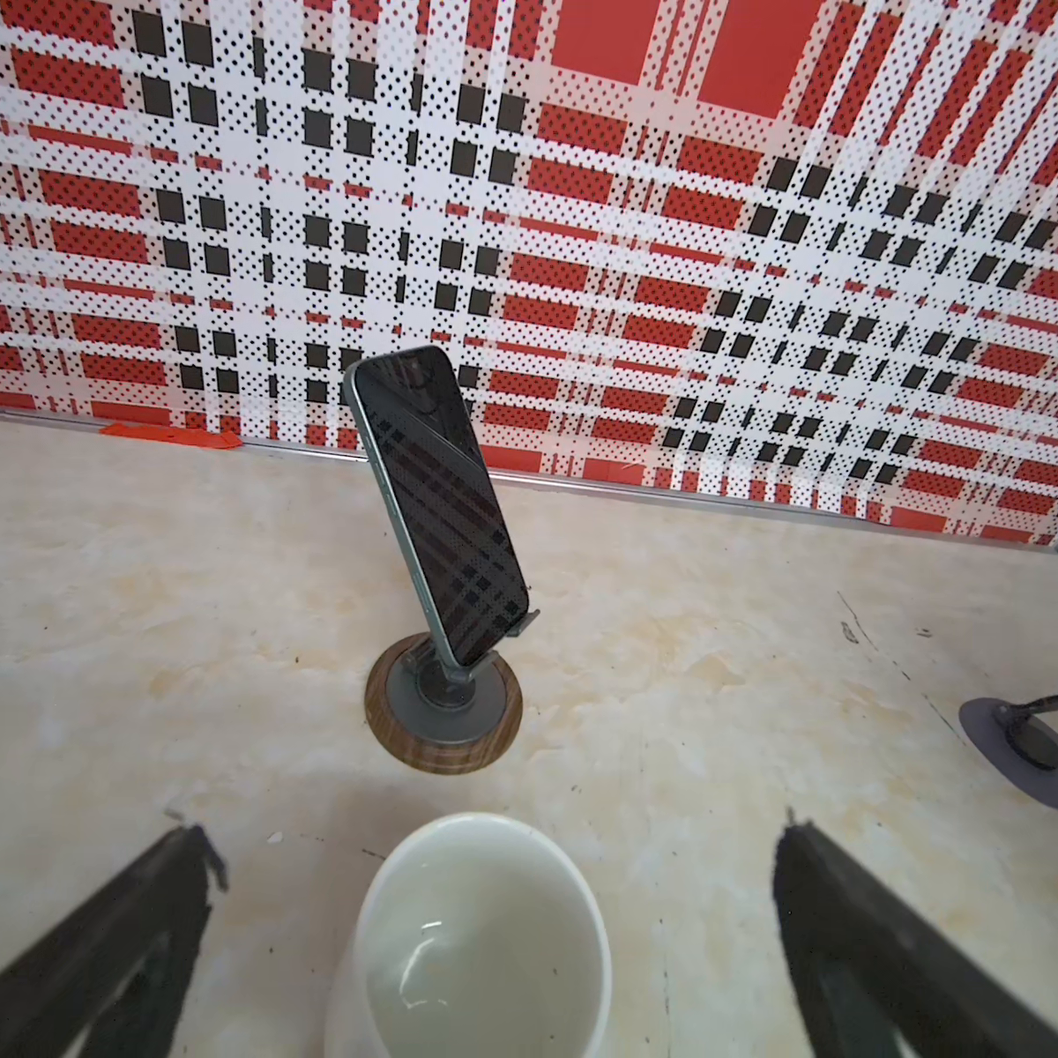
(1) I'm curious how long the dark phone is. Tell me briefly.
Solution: Around 0.145 metres, longest side.
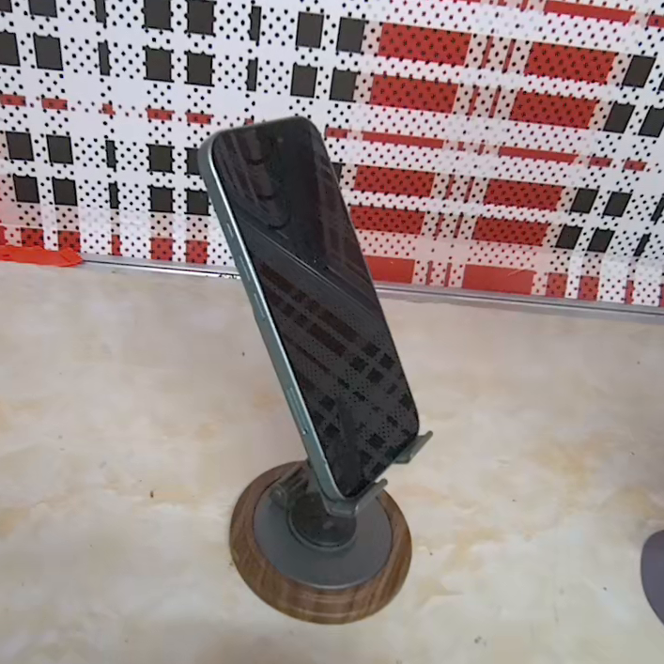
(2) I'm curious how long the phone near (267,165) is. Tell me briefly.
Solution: Around 0.146 metres, longest side.
